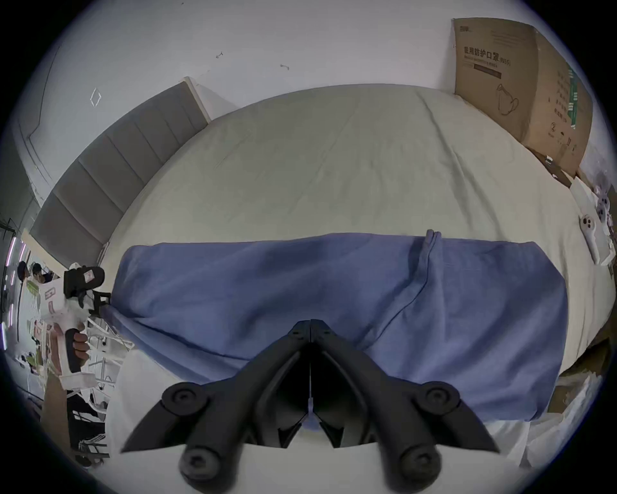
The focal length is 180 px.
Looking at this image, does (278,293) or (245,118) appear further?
(245,118)

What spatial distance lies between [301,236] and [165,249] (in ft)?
0.789

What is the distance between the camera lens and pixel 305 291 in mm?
166

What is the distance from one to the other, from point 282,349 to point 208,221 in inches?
10.11

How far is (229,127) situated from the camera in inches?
22.40

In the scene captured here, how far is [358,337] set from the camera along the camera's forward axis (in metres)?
0.134

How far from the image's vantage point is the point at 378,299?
0.145 m

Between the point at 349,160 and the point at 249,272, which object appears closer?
the point at 249,272

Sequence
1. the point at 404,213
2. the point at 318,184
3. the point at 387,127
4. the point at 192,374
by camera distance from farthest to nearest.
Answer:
the point at 387,127, the point at 318,184, the point at 404,213, the point at 192,374

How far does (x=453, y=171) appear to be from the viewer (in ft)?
0.678

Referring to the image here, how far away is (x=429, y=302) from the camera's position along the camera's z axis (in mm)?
130

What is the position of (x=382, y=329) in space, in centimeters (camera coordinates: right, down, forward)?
(6.0, 6.7, 13.1)

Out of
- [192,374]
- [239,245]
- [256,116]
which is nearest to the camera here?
[192,374]

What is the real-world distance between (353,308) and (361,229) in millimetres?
85

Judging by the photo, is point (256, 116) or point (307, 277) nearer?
point (307, 277)

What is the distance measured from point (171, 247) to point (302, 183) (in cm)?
23.8

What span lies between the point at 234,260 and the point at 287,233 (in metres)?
0.069

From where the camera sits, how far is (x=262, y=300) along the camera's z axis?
166 millimetres

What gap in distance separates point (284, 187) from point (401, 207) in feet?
0.536

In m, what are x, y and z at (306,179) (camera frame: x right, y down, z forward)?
(-0.003, -0.100, 0.259)

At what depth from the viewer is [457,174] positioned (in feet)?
0.662

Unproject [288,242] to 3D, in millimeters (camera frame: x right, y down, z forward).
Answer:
(-21, -5, 196)

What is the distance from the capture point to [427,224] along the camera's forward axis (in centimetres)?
17.4
